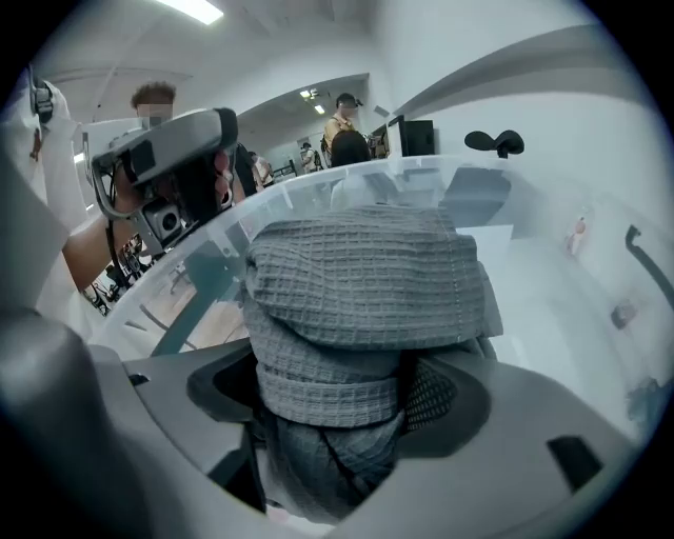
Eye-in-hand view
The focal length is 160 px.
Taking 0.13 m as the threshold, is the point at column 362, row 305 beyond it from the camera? no
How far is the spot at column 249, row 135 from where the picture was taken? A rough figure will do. approximately 3.4 m
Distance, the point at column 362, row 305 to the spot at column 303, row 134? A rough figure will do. approximately 5.2 m
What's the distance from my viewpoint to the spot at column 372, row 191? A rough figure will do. approximately 0.2 m
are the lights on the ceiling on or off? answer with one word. on
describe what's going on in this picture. a fisheye view from a gripper shows a bunched grey waffle-textured cloth right in front, with a translucent plastic bin around it. on the left, someone with a blurred face is by a handheld device with a camera on it. behind them is a white-walled room with more people and some dark equipment.
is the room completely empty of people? no, there are a few people in the background.
